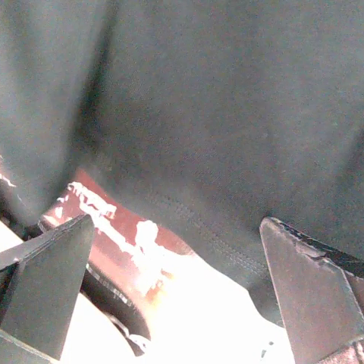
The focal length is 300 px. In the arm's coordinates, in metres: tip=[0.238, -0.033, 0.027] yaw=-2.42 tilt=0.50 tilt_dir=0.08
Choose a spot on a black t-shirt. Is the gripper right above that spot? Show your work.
Black t-shirt: at (255, 114)
Going straight down, the gripper lands at: (189, 204)
Offset right in the image: about 0.027 m
Offset up in the image: about 0.053 m
Image right, in the arm's axes = (cos(yaw), sin(yaw)) = (cos(-2.42), sin(-2.42)) = (-0.751, -0.661)
Image up, in the arm's axes = (-sin(yaw), cos(yaw)) = (0.661, -0.751)
Move = offset right * image right + offset up * image up = 0.027 * (-0.751, -0.661) + 0.053 * (0.661, -0.751) = (0.015, -0.058) m
New position = tip + move = (0.238, -0.033) + (0.015, -0.058) = (0.253, -0.091) m
Distance to move = sqrt(0.015^2 + (-0.058)^2) = 0.060 m
Lined up (within 0.02 m)? 0.060 >= 0.02, so no
